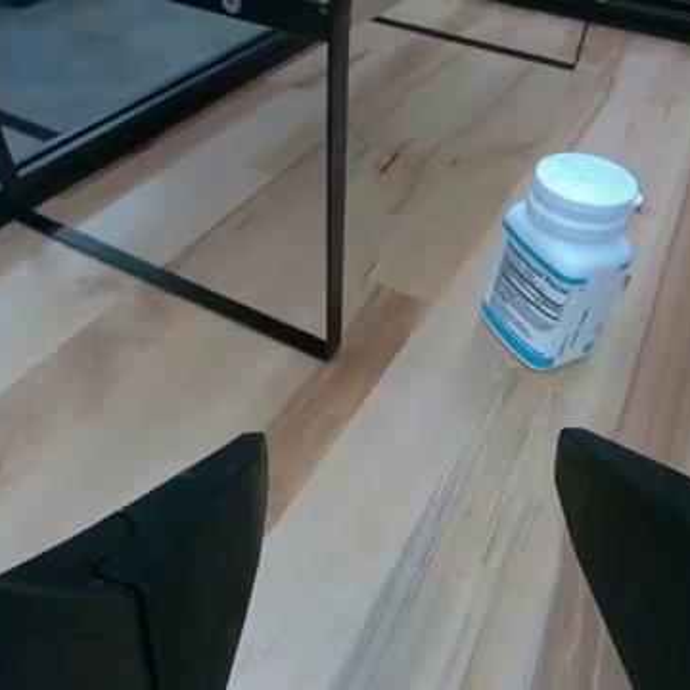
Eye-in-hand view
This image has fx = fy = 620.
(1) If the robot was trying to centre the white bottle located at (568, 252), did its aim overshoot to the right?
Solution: No
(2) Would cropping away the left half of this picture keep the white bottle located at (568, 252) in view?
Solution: Yes
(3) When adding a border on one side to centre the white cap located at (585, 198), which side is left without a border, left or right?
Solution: Left
